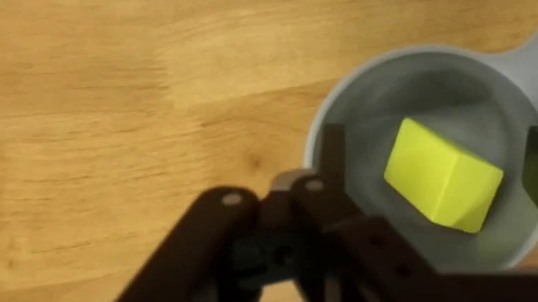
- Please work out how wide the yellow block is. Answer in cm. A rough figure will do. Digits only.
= 3
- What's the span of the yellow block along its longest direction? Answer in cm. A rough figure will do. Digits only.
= 4
